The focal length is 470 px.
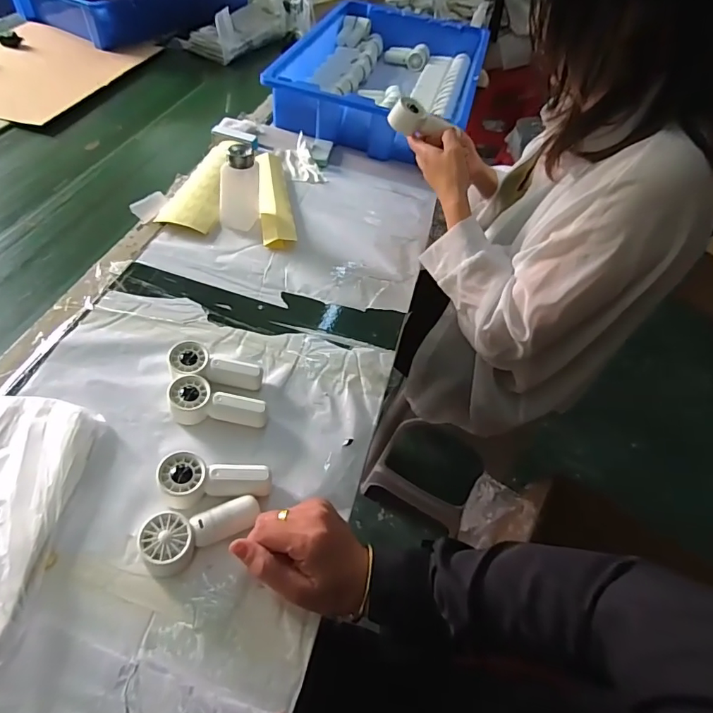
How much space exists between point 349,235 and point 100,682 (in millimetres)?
659

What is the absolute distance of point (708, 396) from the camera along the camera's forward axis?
1860 millimetres

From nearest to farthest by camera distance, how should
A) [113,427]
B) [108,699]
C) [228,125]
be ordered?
[108,699], [113,427], [228,125]

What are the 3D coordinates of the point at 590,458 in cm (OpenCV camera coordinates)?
(64.6, 28.2, 142.0)

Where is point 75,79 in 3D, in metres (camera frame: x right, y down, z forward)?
(-0.697, -0.690, 1.047)

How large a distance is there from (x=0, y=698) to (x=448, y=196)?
69.9 cm

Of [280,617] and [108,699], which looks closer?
[108,699]

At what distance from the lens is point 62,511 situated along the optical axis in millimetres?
412

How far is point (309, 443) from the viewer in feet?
1.71

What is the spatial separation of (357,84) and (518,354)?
83.1 cm

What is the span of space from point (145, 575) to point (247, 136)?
2.581 ft

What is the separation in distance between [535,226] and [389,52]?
947mm

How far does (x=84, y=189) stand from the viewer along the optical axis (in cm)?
74.9

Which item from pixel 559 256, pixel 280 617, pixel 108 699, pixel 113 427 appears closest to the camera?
pixel 108 699

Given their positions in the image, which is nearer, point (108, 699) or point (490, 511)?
point (108, 699)

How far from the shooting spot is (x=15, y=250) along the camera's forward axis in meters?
0.63

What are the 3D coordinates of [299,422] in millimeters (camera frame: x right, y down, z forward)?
(-69, 74, 537)

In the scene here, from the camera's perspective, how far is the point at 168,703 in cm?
35.7

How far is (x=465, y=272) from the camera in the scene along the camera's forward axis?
65.5 cm

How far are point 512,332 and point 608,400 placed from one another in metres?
1.03

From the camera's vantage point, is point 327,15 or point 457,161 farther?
point 327,15

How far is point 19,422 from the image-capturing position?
445 mm

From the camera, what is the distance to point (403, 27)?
1.29m
